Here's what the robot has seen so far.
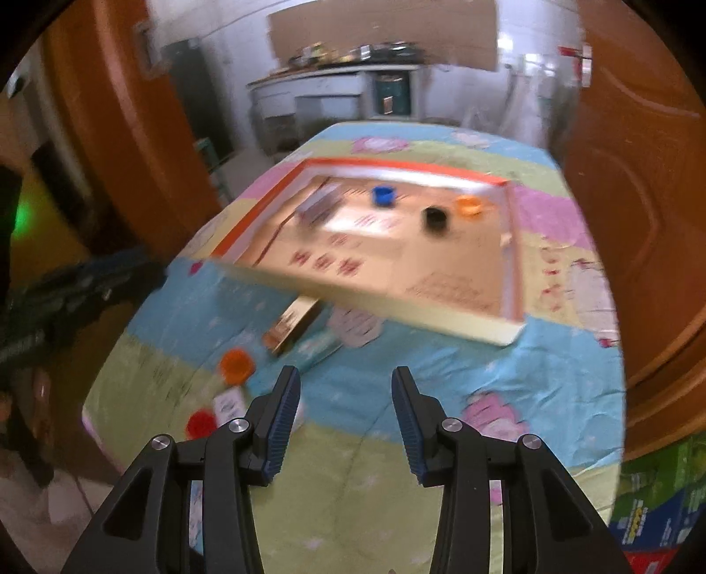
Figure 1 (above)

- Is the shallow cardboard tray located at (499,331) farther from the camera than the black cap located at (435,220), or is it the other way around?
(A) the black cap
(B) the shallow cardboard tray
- A
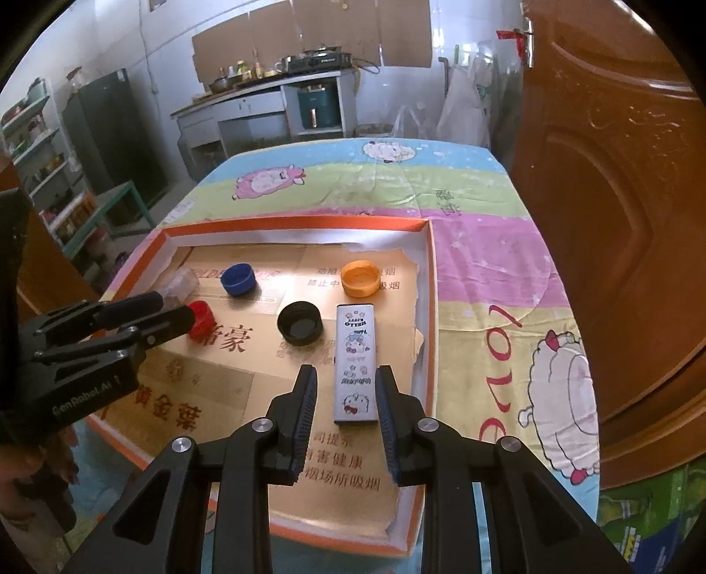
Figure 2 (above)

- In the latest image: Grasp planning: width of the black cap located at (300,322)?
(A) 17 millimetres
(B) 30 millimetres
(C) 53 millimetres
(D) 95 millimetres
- B
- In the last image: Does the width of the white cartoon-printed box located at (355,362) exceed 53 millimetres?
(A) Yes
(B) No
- B
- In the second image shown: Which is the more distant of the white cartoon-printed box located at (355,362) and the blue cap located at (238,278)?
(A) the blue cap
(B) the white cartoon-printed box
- A
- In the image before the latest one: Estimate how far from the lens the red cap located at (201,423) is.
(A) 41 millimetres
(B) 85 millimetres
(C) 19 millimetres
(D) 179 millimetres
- D
